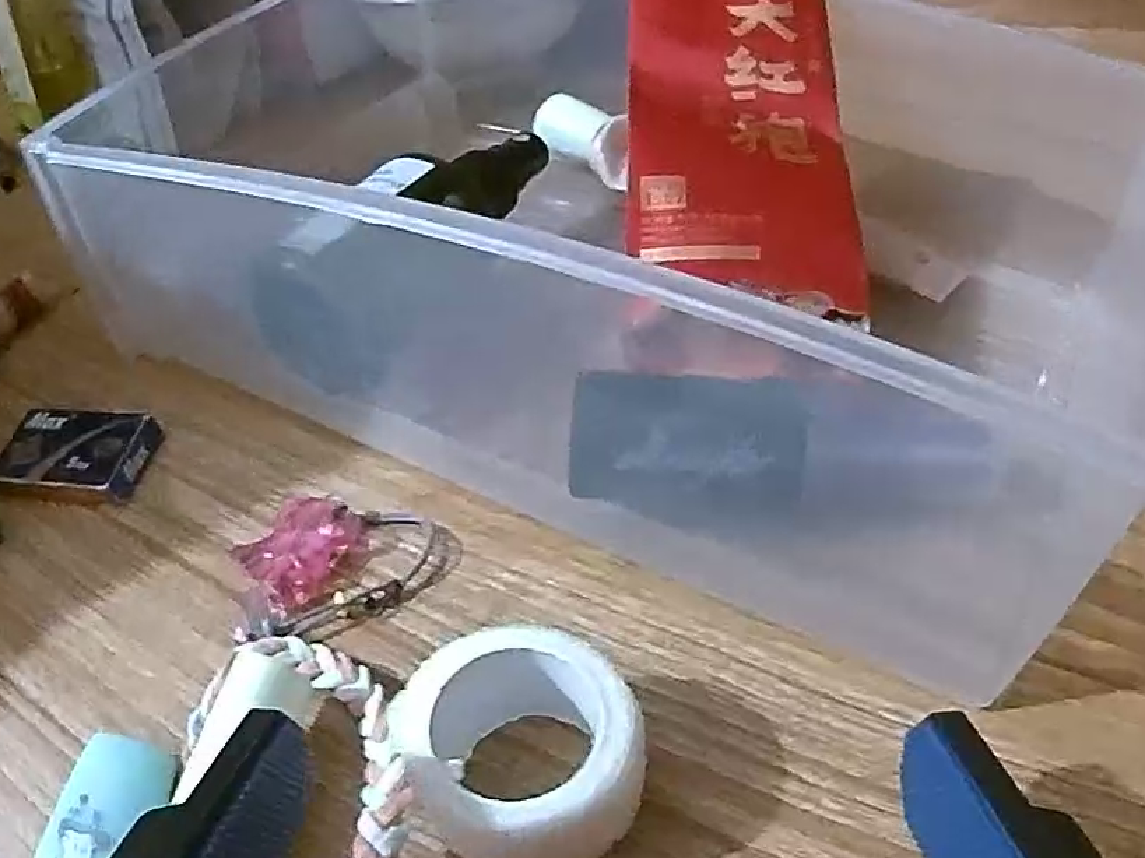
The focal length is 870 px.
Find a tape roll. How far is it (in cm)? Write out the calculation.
Pixel: (495, 679)
Opposite edges: (418, 799), (635, 701)
Size in the image = sqrt((635 - 418)^2 + (799 - 701)^2) = 238 px
True size: about 3.6 cm
Distance = focal length * true size / size in the image = 870 * 3.6 / 238 = 13.2 cm
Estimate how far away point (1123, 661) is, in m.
0.153
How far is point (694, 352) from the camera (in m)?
0.120
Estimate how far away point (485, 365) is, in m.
0.151
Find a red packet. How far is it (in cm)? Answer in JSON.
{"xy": [744, 200], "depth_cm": 19.1}
